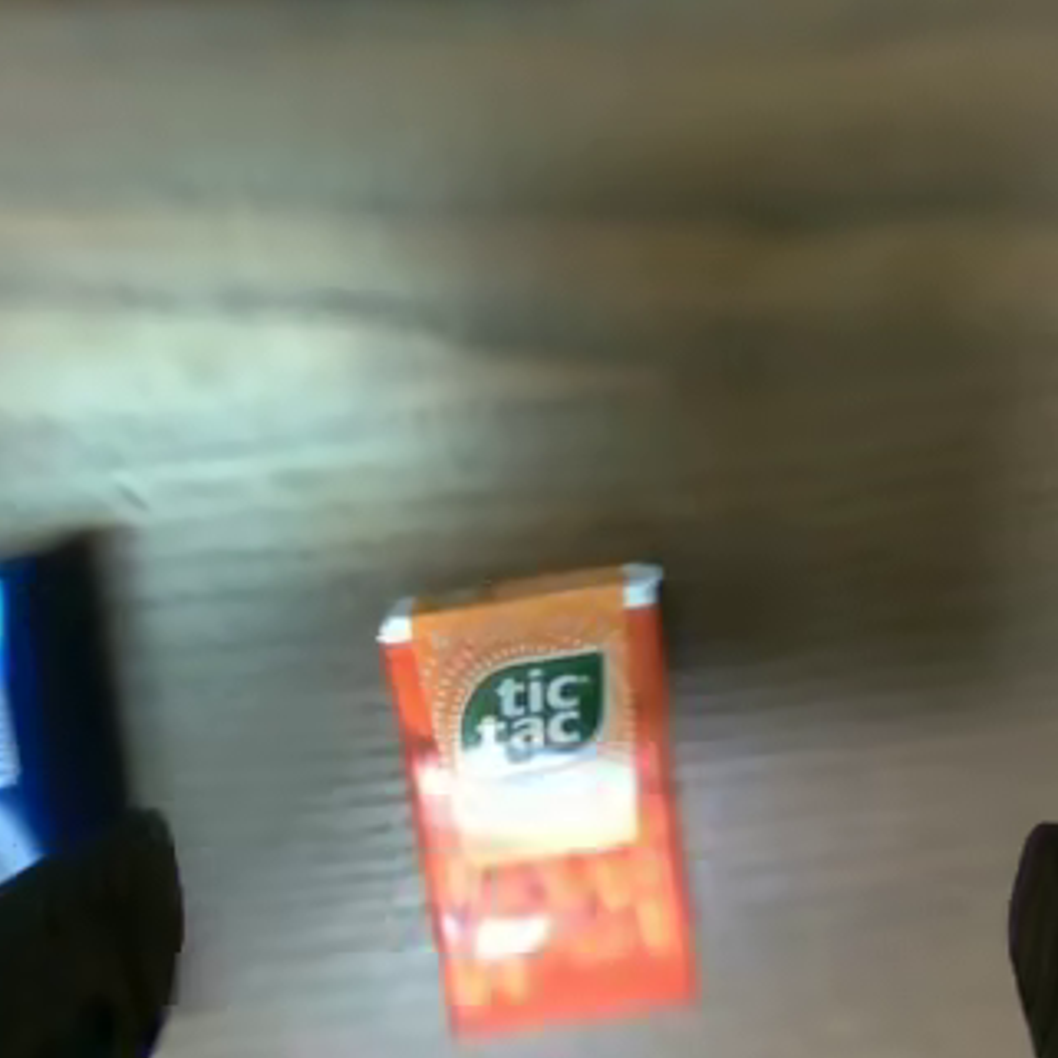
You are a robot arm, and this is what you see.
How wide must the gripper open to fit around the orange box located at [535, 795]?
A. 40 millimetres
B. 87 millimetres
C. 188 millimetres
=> A
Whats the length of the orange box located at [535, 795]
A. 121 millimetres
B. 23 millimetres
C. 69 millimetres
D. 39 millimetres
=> C
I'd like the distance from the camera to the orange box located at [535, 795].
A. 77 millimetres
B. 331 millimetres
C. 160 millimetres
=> C
